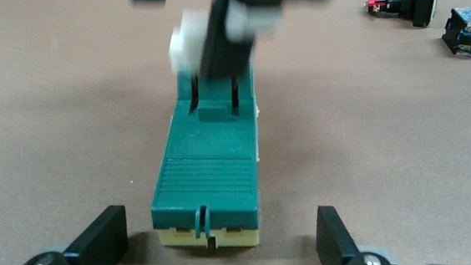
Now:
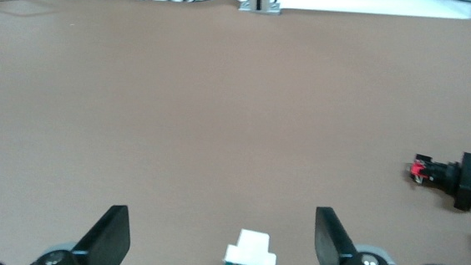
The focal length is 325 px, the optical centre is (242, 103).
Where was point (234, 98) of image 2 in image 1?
out of view
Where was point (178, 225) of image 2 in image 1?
[126, 69]
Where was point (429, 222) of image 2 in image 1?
[395, 37]
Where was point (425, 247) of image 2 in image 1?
[397, 51]
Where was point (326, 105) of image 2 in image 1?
out of view
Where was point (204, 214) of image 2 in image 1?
[156, 59]
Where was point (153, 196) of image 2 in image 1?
[90, 54]
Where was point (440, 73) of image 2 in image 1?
out of view
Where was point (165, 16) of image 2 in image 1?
out of view
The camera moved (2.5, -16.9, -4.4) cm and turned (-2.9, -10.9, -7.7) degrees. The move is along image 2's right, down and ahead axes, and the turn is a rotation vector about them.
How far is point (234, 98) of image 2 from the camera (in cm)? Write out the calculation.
Match in image 1: out of view, so can't triangulate
Depth by eye ≈ 45.6 cm
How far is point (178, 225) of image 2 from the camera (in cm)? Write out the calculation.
Match in image 1: (126, 69)
Lens distortion: small
With the camera's turn undone = (126, 69) rotated by (2.9, 10.9, 7.7) degrees = (198, 44)
Shift in y = 44 - 225 = -181 px
Pixels from centre = 44 - 103 = -59 px
Depth = (focal length * move down - pixels from centre * move ahead) / shift = (325 * (-16.9) - (-59) * (-4.4)) / (-181) = (-5492.5 - 259.6) / (-181) = -5752.1 / (-181) = 31.8 cm
